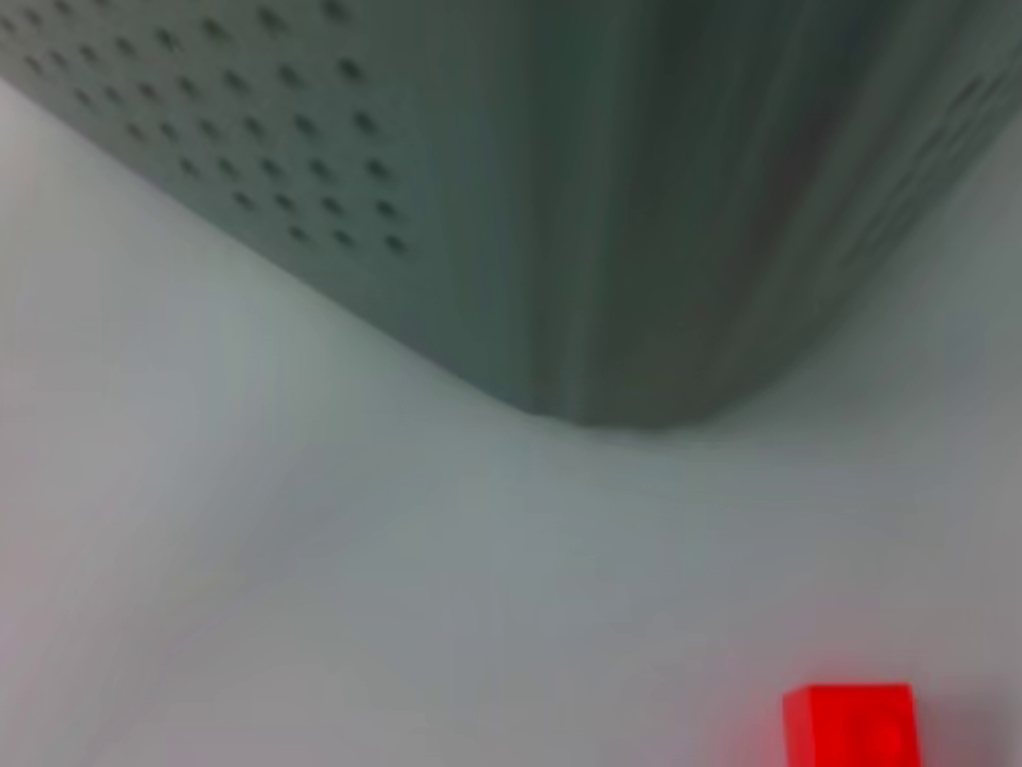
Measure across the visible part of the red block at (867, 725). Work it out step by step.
Physical span ≈ 2.1 cm
Edges: (783, 725), (915, 725)
Apparent span = 915 - 783 = 132 px
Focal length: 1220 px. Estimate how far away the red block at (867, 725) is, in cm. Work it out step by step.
Depth = focal length × physical span / apparent span = 1220 × 2.1 / 132 = 19.4 cm
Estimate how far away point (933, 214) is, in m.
0.237
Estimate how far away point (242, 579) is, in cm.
20.7
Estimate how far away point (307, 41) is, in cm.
12.6
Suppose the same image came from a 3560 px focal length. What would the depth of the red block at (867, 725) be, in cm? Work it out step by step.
Depth = focal length × physical span / apparent span = 3560 × 2.1 / 132 = 56.6 cm
